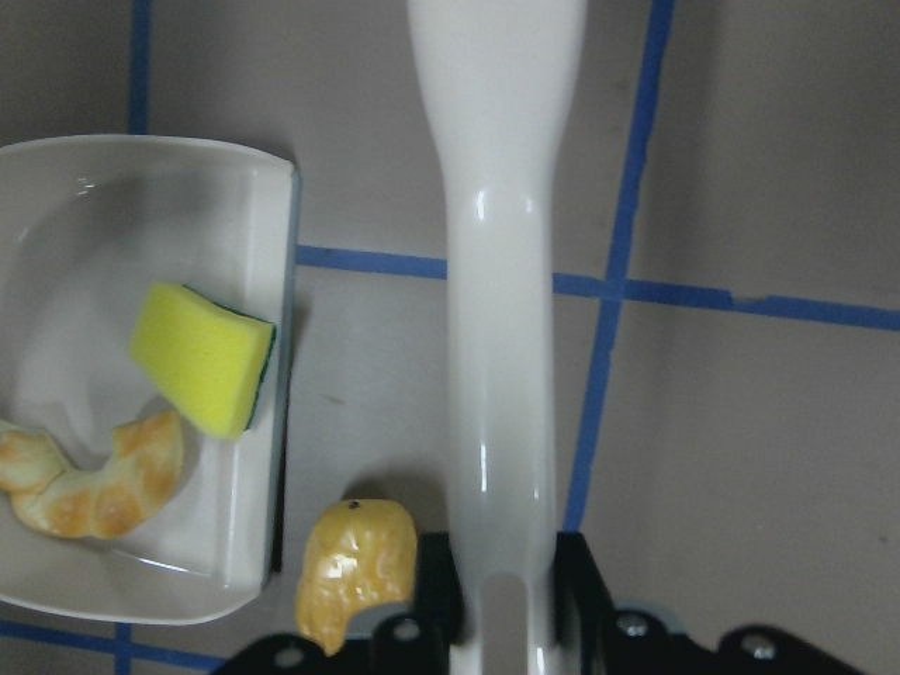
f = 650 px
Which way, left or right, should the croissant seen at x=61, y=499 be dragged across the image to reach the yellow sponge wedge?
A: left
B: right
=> B
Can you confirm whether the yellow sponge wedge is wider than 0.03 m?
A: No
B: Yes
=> B
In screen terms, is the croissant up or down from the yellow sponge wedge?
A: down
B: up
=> A
